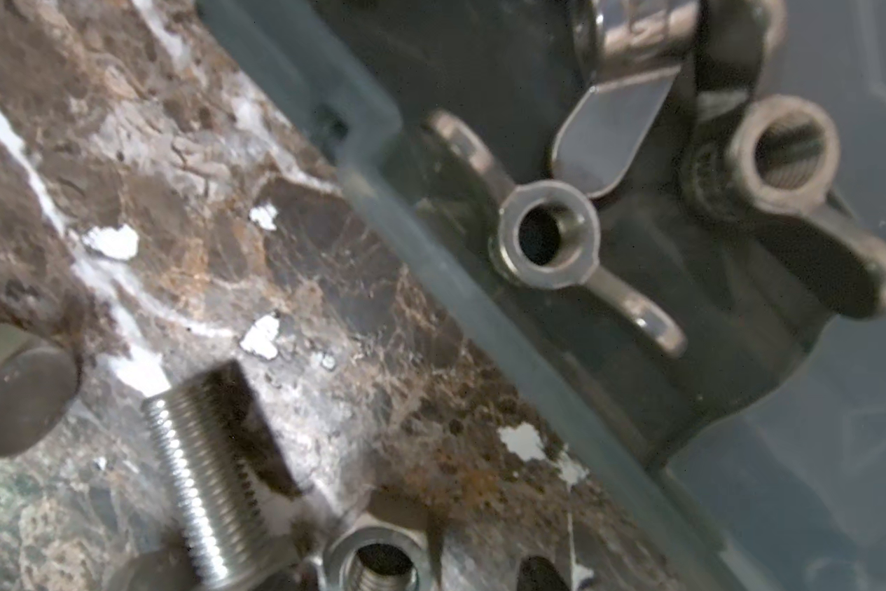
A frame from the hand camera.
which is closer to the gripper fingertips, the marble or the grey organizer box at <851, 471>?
the grey organizer box
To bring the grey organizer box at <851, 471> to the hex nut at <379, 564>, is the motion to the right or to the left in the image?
left
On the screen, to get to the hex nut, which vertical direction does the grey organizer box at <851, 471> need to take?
down
